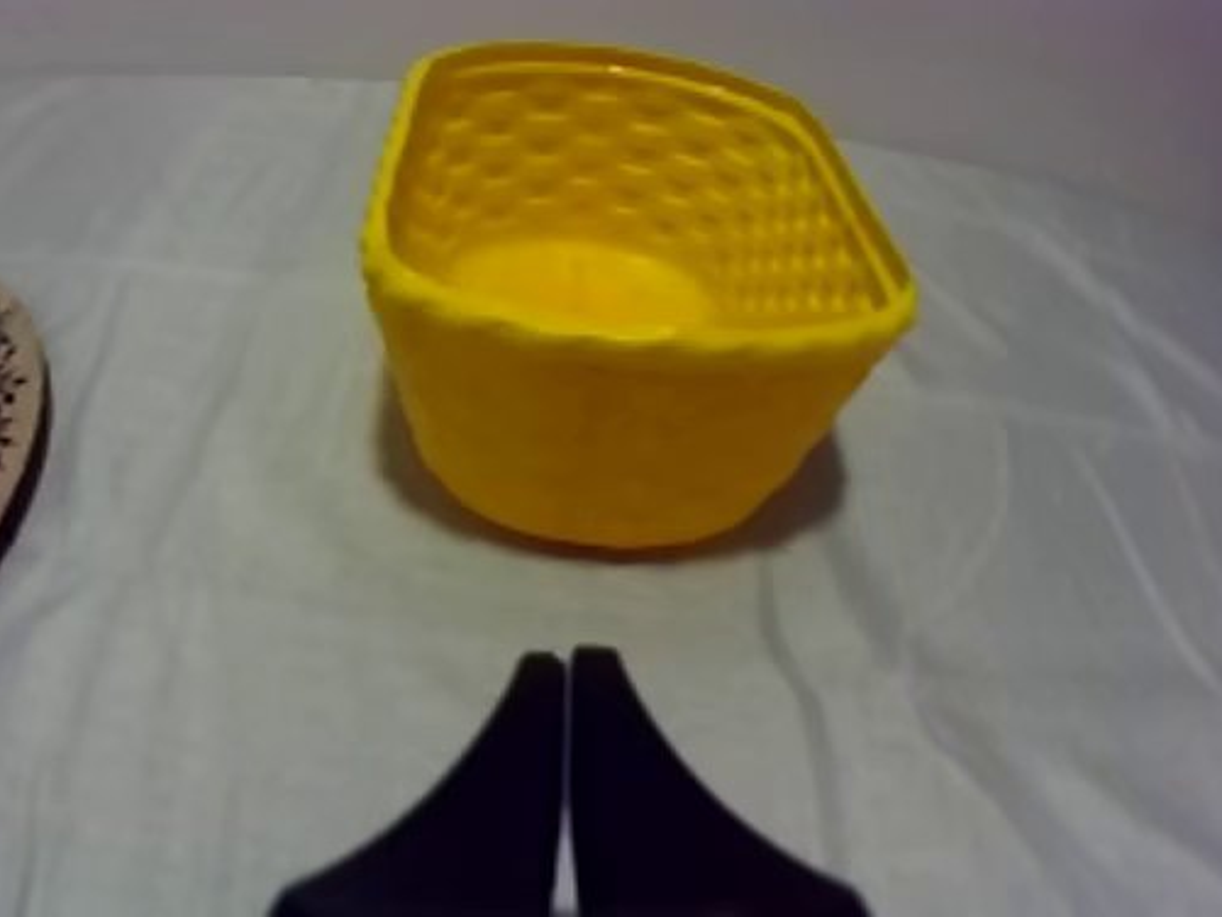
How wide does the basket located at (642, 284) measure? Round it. It measures about 16 cm.
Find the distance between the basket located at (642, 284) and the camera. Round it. Somewhere near 46 cm.
